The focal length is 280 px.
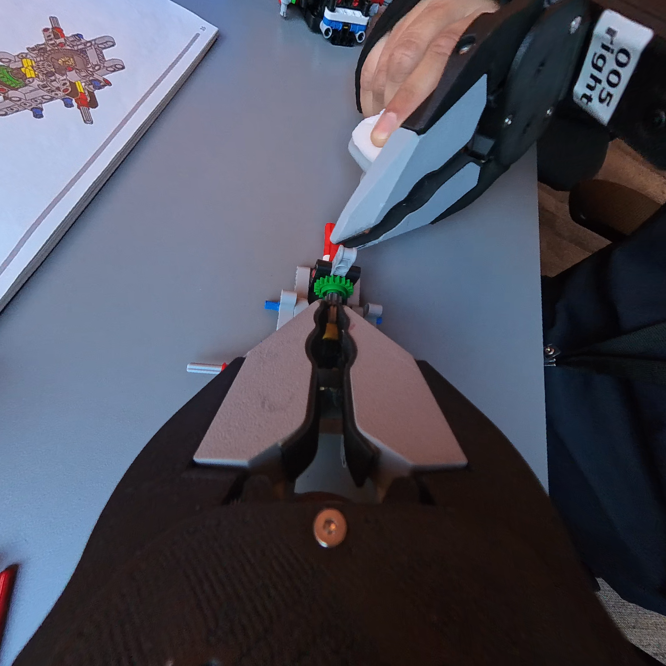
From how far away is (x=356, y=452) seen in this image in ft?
0.239

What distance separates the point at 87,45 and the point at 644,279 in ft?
1.455

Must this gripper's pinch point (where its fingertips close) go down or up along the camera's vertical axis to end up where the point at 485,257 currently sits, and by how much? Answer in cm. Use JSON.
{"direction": "up", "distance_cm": 4.8}

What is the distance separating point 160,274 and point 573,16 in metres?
0.235

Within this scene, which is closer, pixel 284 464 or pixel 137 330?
pixel 284 464

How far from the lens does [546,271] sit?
4.443 feet

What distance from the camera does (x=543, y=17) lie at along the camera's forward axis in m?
0.122

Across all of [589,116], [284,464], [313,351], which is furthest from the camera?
[589,116]

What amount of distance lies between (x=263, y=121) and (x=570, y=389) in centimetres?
33.7

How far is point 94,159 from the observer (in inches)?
5.85

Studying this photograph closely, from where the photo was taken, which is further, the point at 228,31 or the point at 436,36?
the point at 228,31

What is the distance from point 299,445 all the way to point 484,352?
0.186 meters

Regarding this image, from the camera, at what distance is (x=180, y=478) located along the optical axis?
61 millimetres

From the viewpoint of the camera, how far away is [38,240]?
13.1cm

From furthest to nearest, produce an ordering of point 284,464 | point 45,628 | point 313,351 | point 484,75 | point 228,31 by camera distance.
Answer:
point 228,31, point 484,75, point 313,351, point 284,464, point 45,628

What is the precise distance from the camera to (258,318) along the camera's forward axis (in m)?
0.162

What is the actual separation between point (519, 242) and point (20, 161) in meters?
0.342

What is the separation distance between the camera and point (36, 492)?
11.5cm

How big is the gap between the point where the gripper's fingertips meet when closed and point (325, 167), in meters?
0.117

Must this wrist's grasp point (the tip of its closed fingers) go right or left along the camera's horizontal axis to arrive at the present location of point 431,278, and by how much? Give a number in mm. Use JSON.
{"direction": "right", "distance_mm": 75}

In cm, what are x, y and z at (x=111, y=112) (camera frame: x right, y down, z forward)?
(-12.5, -12.5, 15.8)

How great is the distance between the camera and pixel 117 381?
0.435 feet

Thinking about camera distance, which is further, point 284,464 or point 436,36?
point 436,36

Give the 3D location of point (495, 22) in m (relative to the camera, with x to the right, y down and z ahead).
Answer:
(0.068, -0.131, 0.117)

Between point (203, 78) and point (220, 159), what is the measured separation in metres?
0.063

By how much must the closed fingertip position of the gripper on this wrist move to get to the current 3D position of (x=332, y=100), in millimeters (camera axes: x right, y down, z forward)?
(0, -169, 68)

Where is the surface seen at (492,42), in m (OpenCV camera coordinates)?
(0.068, -0.125, 0.120)
